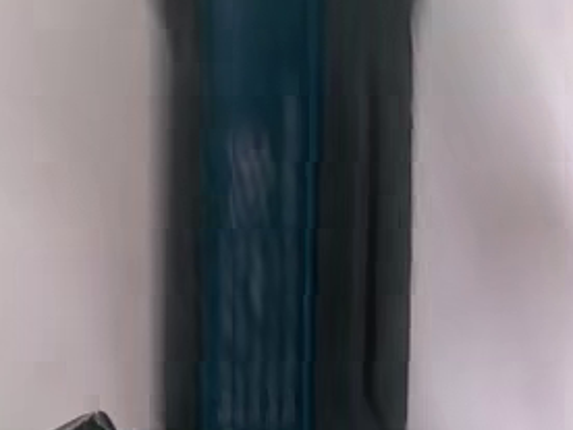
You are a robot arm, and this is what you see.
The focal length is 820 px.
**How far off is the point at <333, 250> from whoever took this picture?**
0.10 metres

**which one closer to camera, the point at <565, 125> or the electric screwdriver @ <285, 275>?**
the electric screwdriver @ <285, 275>

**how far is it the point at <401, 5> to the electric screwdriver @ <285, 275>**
0.04 metres

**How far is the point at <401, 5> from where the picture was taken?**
0.10 metres

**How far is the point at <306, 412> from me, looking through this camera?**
0.09 metres

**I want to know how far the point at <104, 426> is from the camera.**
0.11 metres

